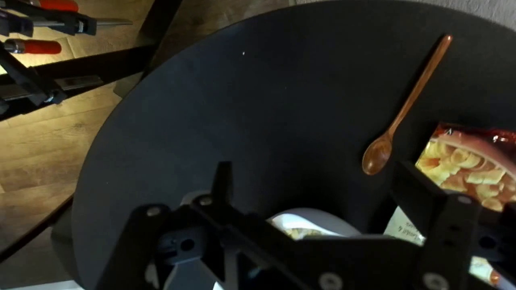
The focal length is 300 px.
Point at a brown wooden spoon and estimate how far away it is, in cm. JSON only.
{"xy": [409, 102], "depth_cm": 44.7}
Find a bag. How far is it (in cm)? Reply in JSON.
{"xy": [469, 163], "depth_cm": 44.7}
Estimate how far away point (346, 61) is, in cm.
44.0
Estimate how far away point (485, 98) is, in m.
0.445
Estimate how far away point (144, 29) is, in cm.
109.2
